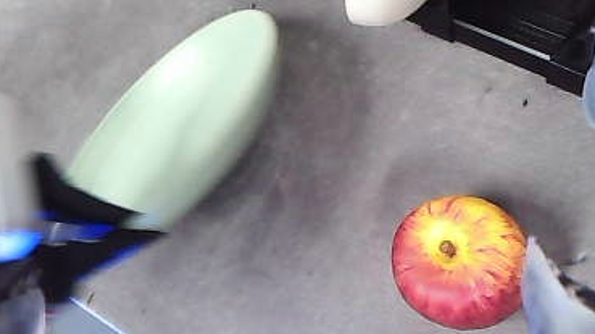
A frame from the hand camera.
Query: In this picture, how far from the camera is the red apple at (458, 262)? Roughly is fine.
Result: 375 mm
